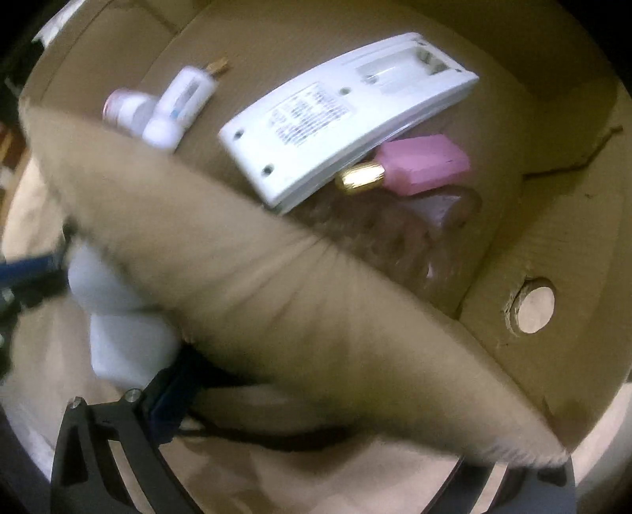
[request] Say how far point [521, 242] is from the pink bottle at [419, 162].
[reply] About 2.4 inches, straight-line.
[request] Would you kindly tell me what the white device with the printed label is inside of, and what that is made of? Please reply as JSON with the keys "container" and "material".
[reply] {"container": "box", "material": "cardboard"}
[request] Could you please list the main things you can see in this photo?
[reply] I can see a cardboard box, a white device with a printed label, a pink bottle with a gold-coloured cap, some small white bottles or containers, a brownish translucent item, and parts of a black gripper.
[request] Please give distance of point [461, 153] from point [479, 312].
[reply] I'd say 2.9 inches.
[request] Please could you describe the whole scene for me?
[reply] The camera looks down into an open box with a large flap crossing the middle of the view. Inside are a white device with a printed label, a pink bottle with a shiny gold-coloured cap, and a few other small items. Black gripper parts show along the lower edge, with blurry white objects at the left.
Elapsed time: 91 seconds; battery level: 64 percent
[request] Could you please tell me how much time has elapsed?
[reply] The elapsed time is 91 seconds.
